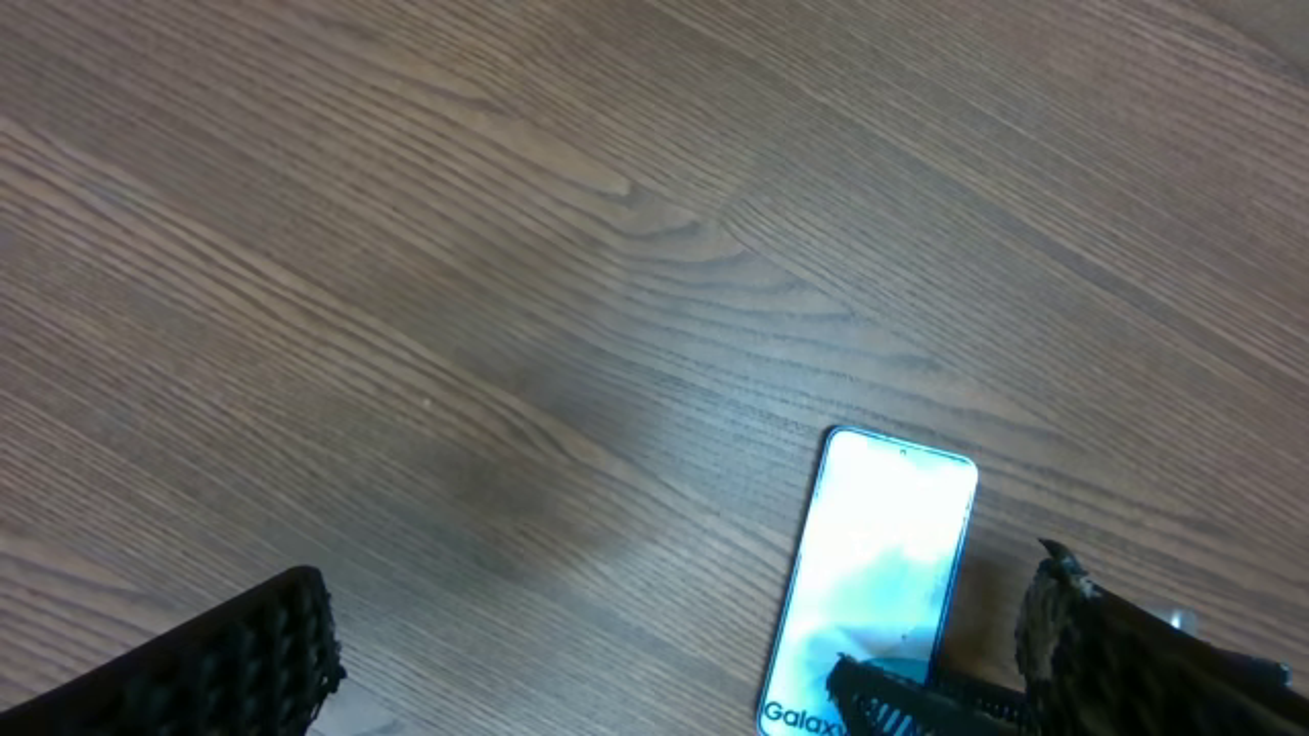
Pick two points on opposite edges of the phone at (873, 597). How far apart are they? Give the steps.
Actual size ≈ 8.3 cm
Edges: (793, 577), (945, 615)
Apparent size = √((945 − 793)² + (615 − 577)²) = 157 px
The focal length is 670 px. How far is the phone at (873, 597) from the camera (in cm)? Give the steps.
Depth = focal length × actual size ÷ apparent size = 670 × 8.3 ÷ 157 = 35.4 cm
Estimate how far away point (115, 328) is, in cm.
31.2
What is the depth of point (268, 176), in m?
0.321
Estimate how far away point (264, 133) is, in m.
0.322
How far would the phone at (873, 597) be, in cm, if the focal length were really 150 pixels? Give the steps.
Depth = focal length × actual size ÷ apparent size = 150 × 8.3 ÷ 157 = 7.9 cm
